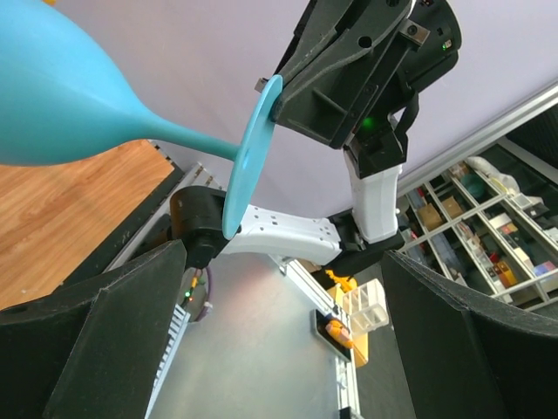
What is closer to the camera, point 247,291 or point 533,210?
point 247,291

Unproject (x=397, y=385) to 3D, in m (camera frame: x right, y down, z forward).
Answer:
(1.061, 1.623, 3.174)

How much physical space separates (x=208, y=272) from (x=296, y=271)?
0.326 m

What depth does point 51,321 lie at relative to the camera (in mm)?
66

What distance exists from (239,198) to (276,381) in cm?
50.3

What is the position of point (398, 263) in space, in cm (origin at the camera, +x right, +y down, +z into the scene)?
(4.4, 1.9, 13.1)

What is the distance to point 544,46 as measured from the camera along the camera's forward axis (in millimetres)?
565

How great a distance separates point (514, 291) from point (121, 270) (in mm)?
4523

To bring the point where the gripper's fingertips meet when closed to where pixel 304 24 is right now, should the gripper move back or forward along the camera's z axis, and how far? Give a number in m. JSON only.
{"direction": "forward", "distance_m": 0.076}

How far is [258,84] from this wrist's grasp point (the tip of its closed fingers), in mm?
154

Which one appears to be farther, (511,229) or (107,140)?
(511,229)

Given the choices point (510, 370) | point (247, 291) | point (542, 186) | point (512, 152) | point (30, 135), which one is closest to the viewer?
point (510, 370)

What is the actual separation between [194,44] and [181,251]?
58.7 cm

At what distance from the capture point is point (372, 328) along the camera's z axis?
205.6 centimetres

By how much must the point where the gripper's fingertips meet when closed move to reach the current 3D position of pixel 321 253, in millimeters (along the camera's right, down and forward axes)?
(56, 43, 364)

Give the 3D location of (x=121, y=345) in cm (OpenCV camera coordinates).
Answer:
(-4.6, 3.7, 9.5)

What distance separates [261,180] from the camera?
747mm

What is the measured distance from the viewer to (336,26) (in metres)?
0.200

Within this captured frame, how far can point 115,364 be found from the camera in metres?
0.092

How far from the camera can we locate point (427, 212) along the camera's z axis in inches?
211.96

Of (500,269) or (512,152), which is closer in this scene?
(500,269)

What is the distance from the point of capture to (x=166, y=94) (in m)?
0.672

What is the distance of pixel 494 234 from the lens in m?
4.220

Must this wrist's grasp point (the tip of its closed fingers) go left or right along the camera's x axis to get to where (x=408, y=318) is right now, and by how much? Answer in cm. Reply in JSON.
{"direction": "right", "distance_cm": 4.3}

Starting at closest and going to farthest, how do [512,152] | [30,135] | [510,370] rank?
1. [510,370]
2. [30,135]
3. [512,152]

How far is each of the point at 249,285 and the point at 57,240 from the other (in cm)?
34.2

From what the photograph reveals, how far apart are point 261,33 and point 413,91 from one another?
1.303 feet
